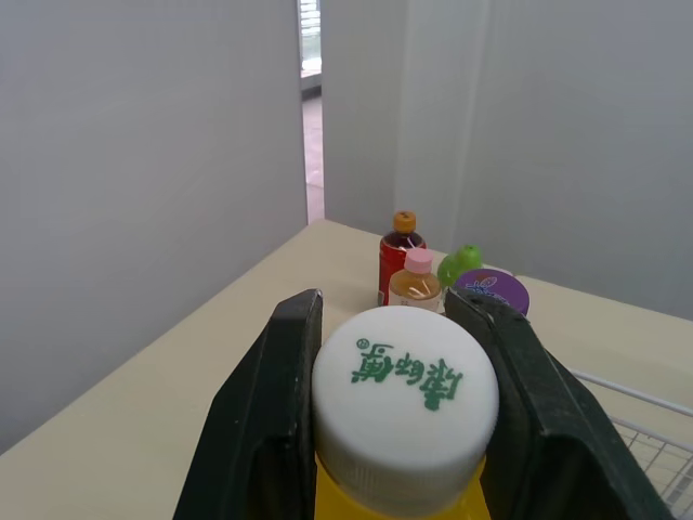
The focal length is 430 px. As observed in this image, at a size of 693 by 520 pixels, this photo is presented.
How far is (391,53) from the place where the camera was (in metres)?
0.80

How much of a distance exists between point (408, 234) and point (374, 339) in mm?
492

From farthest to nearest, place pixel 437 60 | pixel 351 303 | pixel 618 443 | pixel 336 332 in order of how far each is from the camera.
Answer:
pixel 437 60
pixel 351 303
pixel 336 332
pixel 618 443

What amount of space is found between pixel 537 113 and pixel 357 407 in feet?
3.01

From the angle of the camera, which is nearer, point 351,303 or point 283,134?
point 351,303

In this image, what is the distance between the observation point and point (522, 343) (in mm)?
71

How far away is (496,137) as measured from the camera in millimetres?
897

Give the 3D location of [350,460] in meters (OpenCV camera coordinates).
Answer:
(0.000, 0.030, 0.064)

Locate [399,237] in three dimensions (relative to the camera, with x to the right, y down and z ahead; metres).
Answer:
(0.063, -0.034, 0.562)

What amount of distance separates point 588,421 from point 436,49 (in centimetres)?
88.8

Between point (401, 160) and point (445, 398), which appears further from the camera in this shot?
point (401, 160)

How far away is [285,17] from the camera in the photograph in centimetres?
85.1

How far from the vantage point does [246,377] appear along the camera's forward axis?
0.217 feet

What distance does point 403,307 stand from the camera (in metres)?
0.08

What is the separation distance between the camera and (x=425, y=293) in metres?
0.49

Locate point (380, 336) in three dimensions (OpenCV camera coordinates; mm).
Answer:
(5, 13, 77)

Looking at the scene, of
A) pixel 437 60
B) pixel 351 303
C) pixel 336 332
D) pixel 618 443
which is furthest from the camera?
pixel 437 60

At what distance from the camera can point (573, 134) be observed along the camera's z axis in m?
0.83

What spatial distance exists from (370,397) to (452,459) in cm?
1.5

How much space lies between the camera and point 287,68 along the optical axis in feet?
2.94

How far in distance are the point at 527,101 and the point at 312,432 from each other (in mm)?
920

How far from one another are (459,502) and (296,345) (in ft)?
0.13

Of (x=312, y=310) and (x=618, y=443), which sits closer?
(x=618, y=443)
